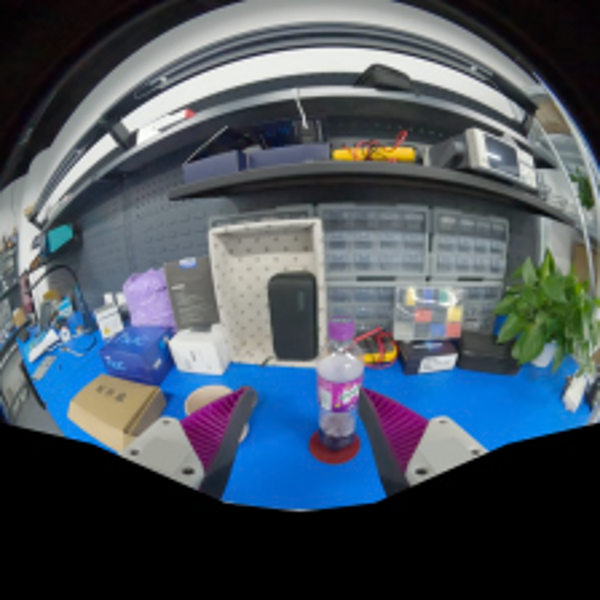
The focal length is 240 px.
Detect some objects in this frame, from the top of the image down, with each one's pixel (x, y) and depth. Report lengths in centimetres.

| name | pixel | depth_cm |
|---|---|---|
| blue box | [298, 154] | 44.6 |
| yellow multimeter | [381, 154] | 38.0 |
| blue box | [231, 162] | 42.5 |
| white box | [245, 258] | 56.6 |
| black speaker | [290, 295] | 50.4 |
| purple plastic bag | [148, 301] | 58.4 |
| white box | [108, 320] | 73.8 |
| blue box | [437, 330] | 51.2 |
| yellow multimeter | [376, 346] | 54.6 |
| white box | [199, 352] | 52.8 |
| blue box | [140, 354] | 44.0 |
| plastic bottle | [341, 365] | 25.7 |
| red round coaster | [325, 454] | 32.4 |

